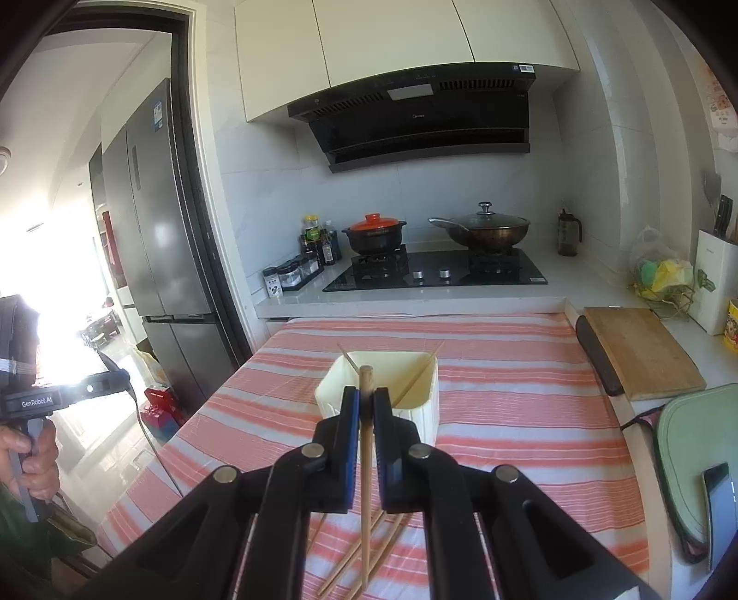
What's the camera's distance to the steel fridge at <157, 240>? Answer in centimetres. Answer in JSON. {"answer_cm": 97.2}
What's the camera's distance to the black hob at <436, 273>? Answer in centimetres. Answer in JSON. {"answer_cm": 94.8}
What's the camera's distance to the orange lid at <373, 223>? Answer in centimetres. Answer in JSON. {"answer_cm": 101.4}
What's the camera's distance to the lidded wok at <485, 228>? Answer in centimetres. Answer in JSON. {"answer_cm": 79.9}
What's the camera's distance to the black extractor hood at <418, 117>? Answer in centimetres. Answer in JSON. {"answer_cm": 88.2}
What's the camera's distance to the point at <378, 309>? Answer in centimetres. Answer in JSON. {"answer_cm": 84.2}
